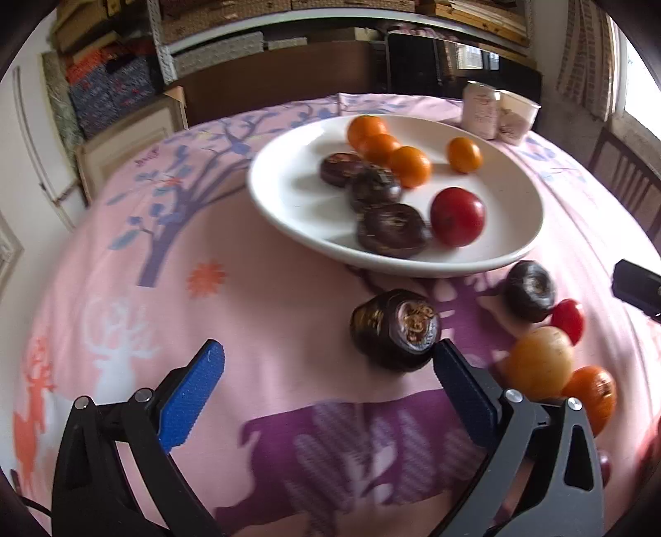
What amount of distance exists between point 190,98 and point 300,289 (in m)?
1.109

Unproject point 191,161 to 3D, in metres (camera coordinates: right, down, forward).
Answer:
(-0.197, -0.159, 0.305)

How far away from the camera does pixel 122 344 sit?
0.133 m

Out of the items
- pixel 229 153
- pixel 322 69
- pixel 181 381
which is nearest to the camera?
pixel 181 381

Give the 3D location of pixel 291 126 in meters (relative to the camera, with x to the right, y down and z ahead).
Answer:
(-0.056, -0.223, 0.342)

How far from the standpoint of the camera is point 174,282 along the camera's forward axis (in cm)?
16.6

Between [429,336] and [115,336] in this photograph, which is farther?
[115,336]

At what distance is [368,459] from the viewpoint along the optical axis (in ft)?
0.302

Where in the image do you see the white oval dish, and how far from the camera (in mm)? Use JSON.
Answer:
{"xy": [533, 231], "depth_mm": 129}

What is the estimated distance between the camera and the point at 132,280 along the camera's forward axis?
171 mm

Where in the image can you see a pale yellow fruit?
[539,362]

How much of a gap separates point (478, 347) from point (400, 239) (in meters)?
0.077

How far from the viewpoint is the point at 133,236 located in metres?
0.208

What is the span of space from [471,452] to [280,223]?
0.160 metres

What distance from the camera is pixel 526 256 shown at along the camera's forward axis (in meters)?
0.157

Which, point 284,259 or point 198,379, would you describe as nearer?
point 198,379

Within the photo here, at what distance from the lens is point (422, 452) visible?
0.091 metres

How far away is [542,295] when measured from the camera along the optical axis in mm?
113

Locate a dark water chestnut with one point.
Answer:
[395, 333]

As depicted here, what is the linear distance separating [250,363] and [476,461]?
130 mm
